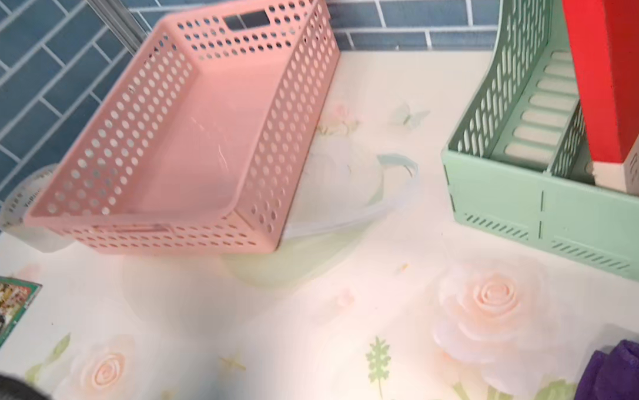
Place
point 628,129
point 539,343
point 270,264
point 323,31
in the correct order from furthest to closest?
point 323,31
point 270,264
point 539,343
point 628,129

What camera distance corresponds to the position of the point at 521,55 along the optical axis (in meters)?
0.38

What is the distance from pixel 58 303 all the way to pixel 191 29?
37.9cm

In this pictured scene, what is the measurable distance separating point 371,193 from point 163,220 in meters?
0.20

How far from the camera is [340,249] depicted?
1.310 feet

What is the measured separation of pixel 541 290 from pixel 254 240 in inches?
10.83

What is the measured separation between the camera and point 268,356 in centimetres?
36.4

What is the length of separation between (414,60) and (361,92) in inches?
3.16

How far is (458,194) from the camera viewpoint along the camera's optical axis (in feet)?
1.08

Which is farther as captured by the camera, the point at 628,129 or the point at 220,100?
the point at 220,100

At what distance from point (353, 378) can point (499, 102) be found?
0.28m

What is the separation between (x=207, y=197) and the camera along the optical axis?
0.52 meters

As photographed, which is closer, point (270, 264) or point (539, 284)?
point (539, 284)

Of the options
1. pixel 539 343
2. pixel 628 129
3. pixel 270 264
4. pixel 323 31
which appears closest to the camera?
pixel 628 129

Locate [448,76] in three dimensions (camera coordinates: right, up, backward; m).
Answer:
(0.161, 0.141, -0.482)

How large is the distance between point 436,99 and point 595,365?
32.4 cm

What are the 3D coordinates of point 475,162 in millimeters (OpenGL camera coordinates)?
(118, 27, -284)

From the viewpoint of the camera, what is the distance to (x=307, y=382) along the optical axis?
33.5 centimetres

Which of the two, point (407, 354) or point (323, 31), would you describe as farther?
point (323, 31)

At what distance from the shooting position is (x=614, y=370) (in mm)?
219

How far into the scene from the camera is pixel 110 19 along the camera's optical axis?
801 millimetres

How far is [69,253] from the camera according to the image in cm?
56.7

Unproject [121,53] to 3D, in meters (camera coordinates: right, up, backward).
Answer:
(-0.333, 0.235, -0.831)
